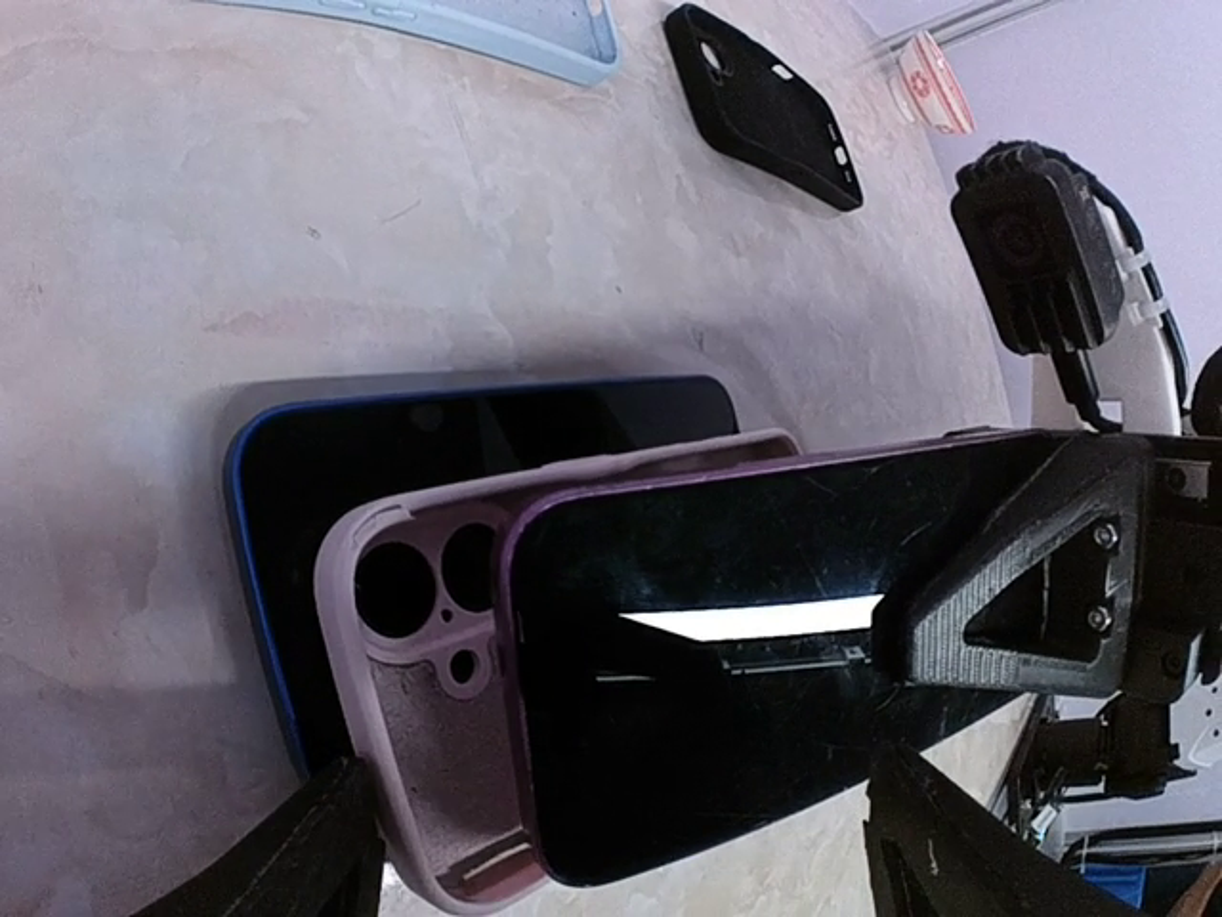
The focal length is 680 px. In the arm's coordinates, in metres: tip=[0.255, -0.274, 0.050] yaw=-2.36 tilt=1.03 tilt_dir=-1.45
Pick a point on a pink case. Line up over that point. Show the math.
Pink case: pixel (430, 726)
Going straight down, the gripper lands at: (598, 789)
Offset right in the picture ≈ -0.017 m
Offset up in the picture ≈ 0.010 m
Picture right, in the arm's axes = (cos(yaw), sin(yaw)) = (cos(-2.36), sin(-2.36)) = (-0.710, -0.704)
Picture up, in the arm's axes = (-sin(yaw), cos(yaw)) = (0.704, -0.710)
Move = offset right · picture right + offset up · picture up = -0.017 · (-0.710, -0.704) + 0.010 · (0.704, -0.710) = (0.019, 0.005) m
Goal = tip + move = (0.255, -0.274) + (0.019, 0.005) = (0.274, -0.269) m
Length of the move = √(0.019² + 0.005²) = 0.01965 m
Lined up to begin with (within 0.02 m)? 0.01965 < 0.02, so yes
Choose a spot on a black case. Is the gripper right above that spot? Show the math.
Black case: pixel (757, 113)
Going straight down, the gripper lands at: (598, 789)
Offset right in the picture ≈ 0.129 m
Offset up in the picture ≈ 0.251 m
Picture right, in the arm's axes = (cos(yaw), sin(yaw)) = (cos(-2.36), sin(-2.36)) = (-0.710, -0.704)
Picture up, in the arm's axes = (-sin(yaw), cos(yaw)) = (0.704, -0.710)
Move = offset right · picture right + offset up · picture up = 0.129 · (-0.710, -0.704) + 0.251 · (0.704, -0.710) = (0.085, -0.269) m
Goal = tip + move = (0.255, -0.274) + (0.085, -0.269) = (0.340, -0.543) m
Length of the move = √(0.085² + (-0.269)²) = 0.282 m
Lined up (within 0.02 m)? 0.282 ≥ 0.02, so no
